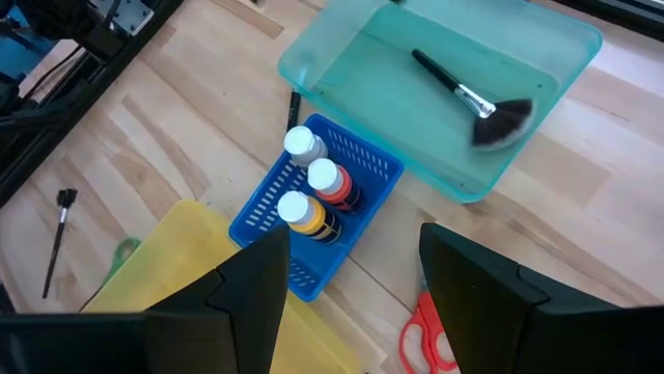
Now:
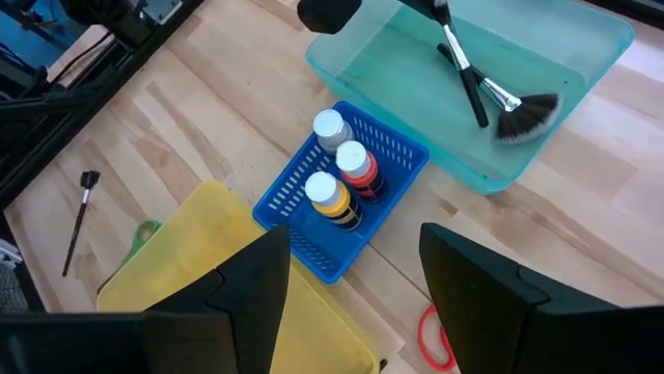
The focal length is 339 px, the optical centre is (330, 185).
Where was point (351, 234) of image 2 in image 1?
[331, 246]
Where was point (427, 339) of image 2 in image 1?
[409, 350]
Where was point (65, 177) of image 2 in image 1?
[42, 196]
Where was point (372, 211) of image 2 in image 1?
[351, 223]
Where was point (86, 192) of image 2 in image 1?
[64, 211]
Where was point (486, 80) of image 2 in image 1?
[460, 86]
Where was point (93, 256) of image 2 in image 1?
[73, 276]
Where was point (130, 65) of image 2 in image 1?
[103, 79]
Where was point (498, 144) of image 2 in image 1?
[474, 152]
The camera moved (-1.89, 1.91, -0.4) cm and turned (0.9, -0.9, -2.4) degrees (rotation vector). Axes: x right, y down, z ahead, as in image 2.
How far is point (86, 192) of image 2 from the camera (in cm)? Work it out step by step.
Same point in image 1: (64, 211)
Lens distortion: small
Without the rotation = (64, 211) rotated by (-0.9, 0.9, 2.4) degrees = (71, 205)
Shift in x = 71 − 86 = -15 px
Pixels from centre = 71 − 330 = -259 px
Depth = (focal length × move right − pixels from centre × move ahead) ÷ shift = (339 × (-1.89) − (-259) × (-0.4)) ÷ (-15) = (-640.71 − 103.6) ÷ (-15) = -744.31 ÷ (-15) = 49.6 cm
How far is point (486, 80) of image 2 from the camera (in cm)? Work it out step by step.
Same point in image 1: (460, 86)
Lens distortion: small
Without the rotation = (460, 86) rotated by (-0.9, 0.9, 2.4) degrees = (470, 97)
Shift in y = 97 − 80 = 17 px
Pixels from centre = 97 − 185 = -88 px
Depth = (focal length × move down − pixels from centre × move ahead) ÷ shift = (339 × 1.91 − (-88) × (-0.4)) ÷ 17 = (647.49 − 35.2) ÷ 17 = 612.29 ÷ 17 = 36.0 cm
